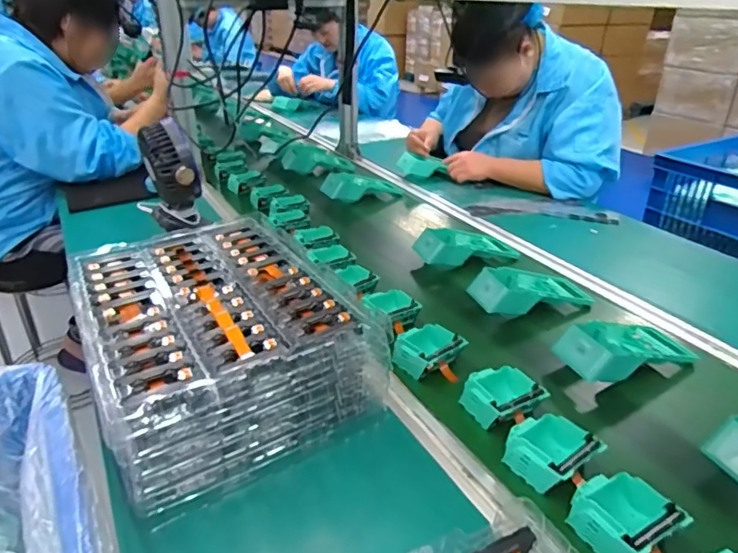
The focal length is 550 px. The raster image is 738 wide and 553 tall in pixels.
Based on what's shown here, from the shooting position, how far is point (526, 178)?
4.539 feet

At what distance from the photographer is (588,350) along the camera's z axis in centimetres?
68.8

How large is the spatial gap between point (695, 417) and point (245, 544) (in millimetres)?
534

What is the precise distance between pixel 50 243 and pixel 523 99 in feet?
4.223

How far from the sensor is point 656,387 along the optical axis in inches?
27.95

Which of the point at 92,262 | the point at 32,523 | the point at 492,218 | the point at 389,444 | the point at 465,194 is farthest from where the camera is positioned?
the point at 465,194

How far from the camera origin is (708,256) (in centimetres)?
107.7

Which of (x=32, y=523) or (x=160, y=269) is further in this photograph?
(x=160, y=269)

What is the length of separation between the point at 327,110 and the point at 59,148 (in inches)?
51.35

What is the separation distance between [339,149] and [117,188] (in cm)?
62.0

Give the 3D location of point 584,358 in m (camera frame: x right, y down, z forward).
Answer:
(0.272, 0.103, 0.687)

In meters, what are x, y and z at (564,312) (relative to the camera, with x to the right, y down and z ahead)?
(0.313, 0.058, 0.872)

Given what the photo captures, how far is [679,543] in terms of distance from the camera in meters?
0.494

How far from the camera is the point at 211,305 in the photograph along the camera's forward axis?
1.990 ft

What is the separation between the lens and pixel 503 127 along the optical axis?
1.466m

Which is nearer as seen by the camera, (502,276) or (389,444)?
(389,444)

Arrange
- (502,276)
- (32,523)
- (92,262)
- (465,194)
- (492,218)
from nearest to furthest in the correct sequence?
(32,523)
(92,262)
(502,276)
(492,218)
(465,194)

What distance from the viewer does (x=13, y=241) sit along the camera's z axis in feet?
4.691

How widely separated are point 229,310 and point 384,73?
1.891m

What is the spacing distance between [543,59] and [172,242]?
1.088 metres

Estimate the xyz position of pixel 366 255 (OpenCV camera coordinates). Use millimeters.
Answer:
(-7, -52, 1340)

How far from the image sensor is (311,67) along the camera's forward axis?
8.060 ft

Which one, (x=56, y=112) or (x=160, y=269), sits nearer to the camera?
(x=160, y=269)
